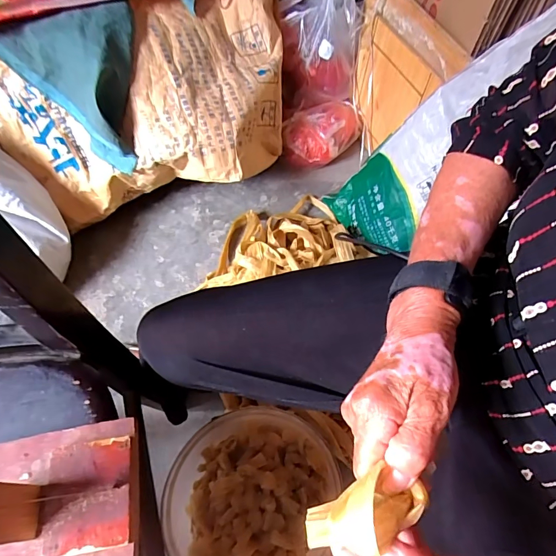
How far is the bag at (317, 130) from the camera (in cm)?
107.7
